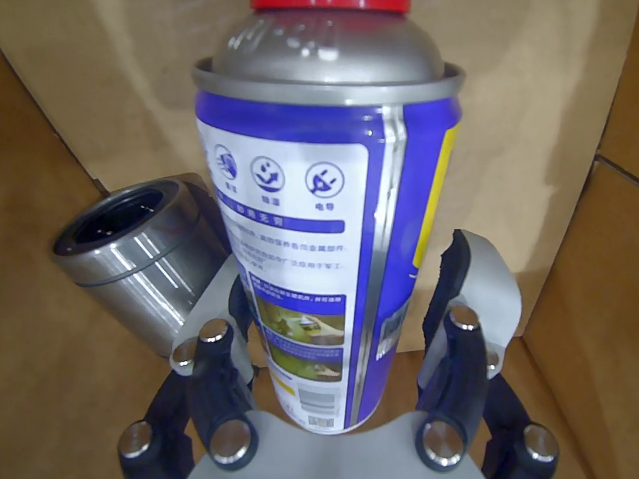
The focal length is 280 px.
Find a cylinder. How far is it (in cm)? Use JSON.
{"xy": [143, 250], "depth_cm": 8.6}
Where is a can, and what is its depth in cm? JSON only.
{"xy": [328, 117], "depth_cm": 4.5}
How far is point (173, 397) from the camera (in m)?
0.076
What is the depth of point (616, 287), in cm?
11.7
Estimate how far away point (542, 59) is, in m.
0.090
